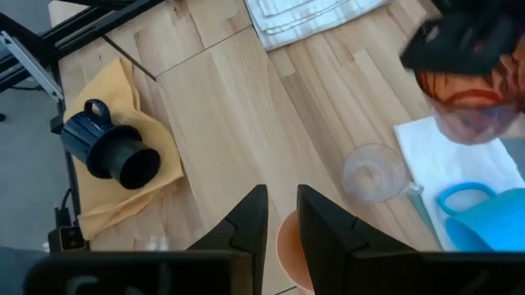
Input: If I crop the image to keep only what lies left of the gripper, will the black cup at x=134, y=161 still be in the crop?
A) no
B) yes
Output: B)
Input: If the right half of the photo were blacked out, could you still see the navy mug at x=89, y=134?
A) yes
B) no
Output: A)
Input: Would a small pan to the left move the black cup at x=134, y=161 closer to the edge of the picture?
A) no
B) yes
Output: A)
